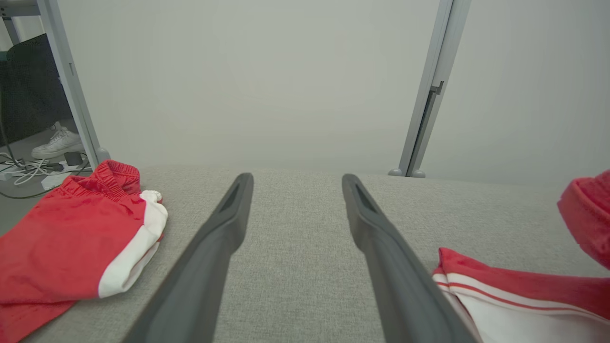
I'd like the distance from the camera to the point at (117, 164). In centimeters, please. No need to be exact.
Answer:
About 32 cm.
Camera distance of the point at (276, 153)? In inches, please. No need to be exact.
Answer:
Roughly 28 in.
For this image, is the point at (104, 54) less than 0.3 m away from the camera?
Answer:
no
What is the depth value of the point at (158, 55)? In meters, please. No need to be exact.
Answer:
Roughly 0.61 m.
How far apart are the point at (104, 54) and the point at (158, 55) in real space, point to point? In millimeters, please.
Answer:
It comes to 164 mm.
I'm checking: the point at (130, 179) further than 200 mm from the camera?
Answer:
yes
